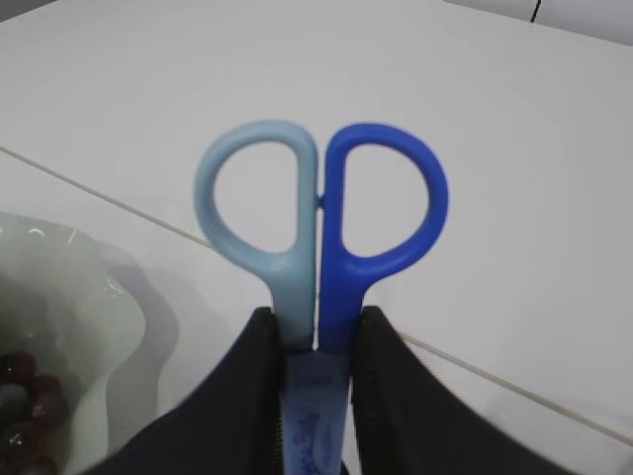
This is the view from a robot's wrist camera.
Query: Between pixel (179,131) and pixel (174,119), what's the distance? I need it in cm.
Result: Best guess: 2.2 cm.
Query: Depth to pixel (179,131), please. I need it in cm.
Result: It's roughly 46.4 cm from the lens.
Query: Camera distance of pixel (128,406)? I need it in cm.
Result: Its depth is about 27.1 cm.
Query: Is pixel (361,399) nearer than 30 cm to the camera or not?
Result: yes
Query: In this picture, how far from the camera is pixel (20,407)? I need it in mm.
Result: It's 225 mm away.
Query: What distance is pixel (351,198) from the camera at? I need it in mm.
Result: Depth: 407 mm.
